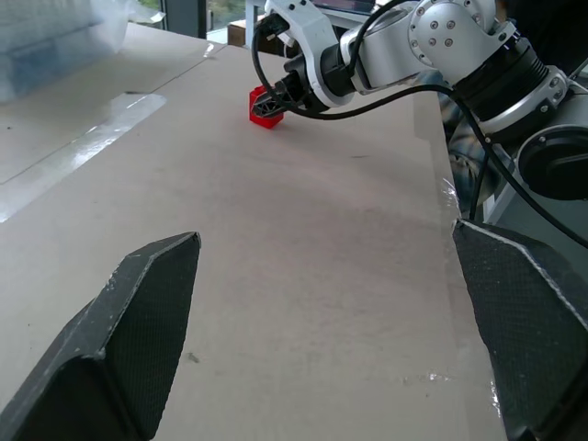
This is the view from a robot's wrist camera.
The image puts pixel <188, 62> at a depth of fifty-six centimetres.
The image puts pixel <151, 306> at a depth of seven centimetres.
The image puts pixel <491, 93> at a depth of twenty-eight centimetres.
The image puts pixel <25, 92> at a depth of thirty-nine centimetres.
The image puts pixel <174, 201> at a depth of twenty-nine centimetres.
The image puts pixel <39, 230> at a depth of twenty-five centimetres.
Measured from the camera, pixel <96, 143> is thirty-four centimetres away.
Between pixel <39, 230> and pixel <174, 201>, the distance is nine centimetres.
